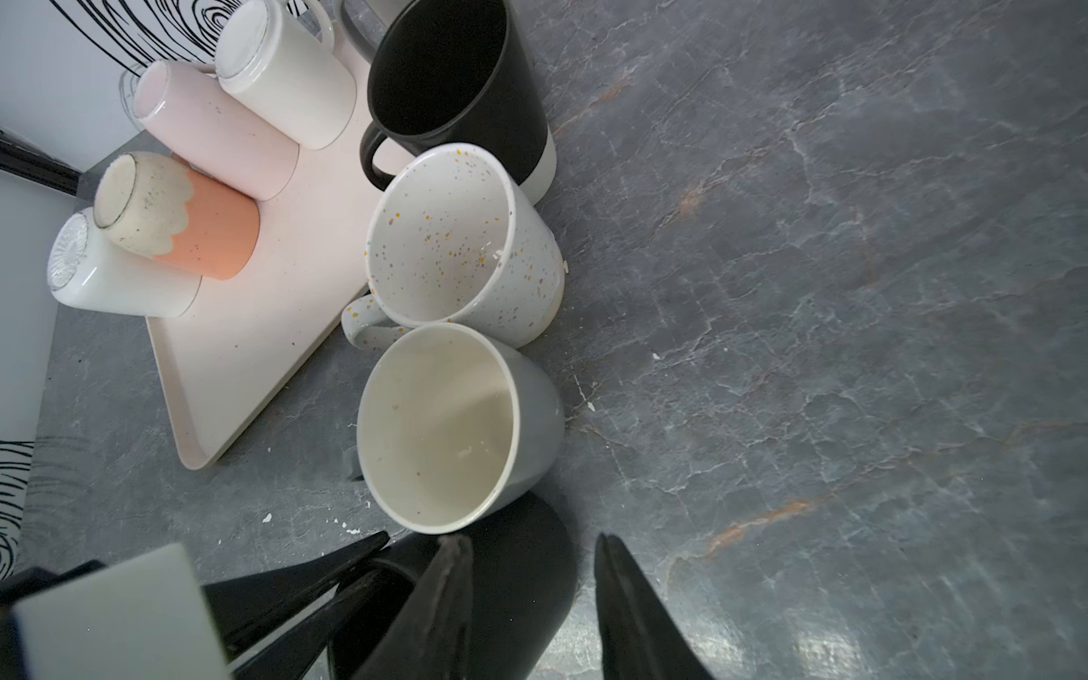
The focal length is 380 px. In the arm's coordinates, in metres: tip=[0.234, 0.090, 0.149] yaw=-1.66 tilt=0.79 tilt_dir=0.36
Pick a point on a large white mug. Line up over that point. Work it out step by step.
Large white mug: at (432, 383)
Spot straight below the gripper: (624, 483)
Offset right in the image ~ -0.082 m
Offset up in the image ~ 0.050 m
Image right, in the arm's axes = (cos(yaw), sin(yaw)) = (cos(-1.66), sin(-1.66)) = (-0.089, -0.996)
Image up, in the arm's axes = (-sin(yaw), cos(yaw)) = (0.996, -0.089)
Move = offset right * image right + offset up * image up = -0.082 * (-0.089, -0.996) + 0.050 * (0.996, -0.089) = (0.057, 0.077) m
Target = tip + move = (0.234, 0.090) + (0.057, 0.077) = (0.291, 0.167) m
Distance to move = sqrt(0.057**2 + 0.077**2) = 0.096 m
Lined up already (within 0.02 m)? 0.096 >= 0.02, so no
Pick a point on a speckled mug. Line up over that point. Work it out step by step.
Speckled mug: at (462, 256)
Spot straight below the gripper: (624, 483)
Offset right in the image ~ -0.103 m
Offset up in the image ~ 0.141 m
Image right, in the arm's axes = (cos(yaw), sin(yaw)) = (cos(-1.66), sin(-1.66)) = (-0.089, -0.996)
Image up, in the arm's axes = (-sin(yaw), cos(yaw)) = (0.996, -0.089)
Move = offset right * image right + offset up * image up = -0.103 * (-0.089, -0.996) + 0.141 * (0.996, -0.089) = (0.150, 0.090) m
Target = tip + move = (0.234, 0.090) + (0.150, 0.090) = (0.384, 0.180) m
Distance to move = sqrt(0.150**2 + 0.090**2) = 0.175 m
Lined up already (within 0.02 m)? 0.175 >= 0.02, so no
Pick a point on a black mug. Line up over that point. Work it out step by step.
Black mug: at (451, 88)
Spot straight below the gripper: (624, 483)
Offset right in the image ~ -0.089 m
Offset up in the image ~ 0.235 m
Image right, in the arm's axes = (cos(yaw), sin(yaw)) = (cos(-1.66), sin(-1.66)) = (-0.089, -0.996)
Image up, in the arm's axes = (-sin(yaw), cos(yaw)) = (0.996, -0.089)
Move = offset right * image right + offset up * image up = -0.089 * (-0.089, -0.996) + 0.235 * (0.996, -0.089) = (0.242, 0.068) m
Target = tip + move = (0.234, 0.090) + (0.242, 0.068) = (0.476, 0.158) m
Distance to move = sqrt(0.242**2 + 0.068**2) = 0.251 m
Lined up already (within 0.02 m)? 0.251 >= 0.02, so no
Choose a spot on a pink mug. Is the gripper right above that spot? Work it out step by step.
Pink mug: at (183, 107)
Spot straight below the gripper: (624, 483)
Offset right in the image ~ -0.327 m
Offset up in the image ~ 0.273 m
Image right, in the arm's axes = (cos(yaw), sin(yaw)) = (cos(-1.66), sin(-1.66)) = (-0.089, -0.996)
Image up, in the arm's axes = (-sin(yaw), cos(yaw)) = (0.996, -0.089)
Move = offset right * image right + offset up * image up = -0.327 * (-0.089, -0.996) + 0.273 * (0.996, -0.089) = (0.301, 0.301) m
Target = tip + move = (0.234, 0.090) + (0.301, 0.301) = (0.535, 0.391) m
Distance to move = sqrt(0.301**2 + 0.301**2) = 0.426 m
Lined up (within 0.02 m)? 0.426 >= 0.02, so no
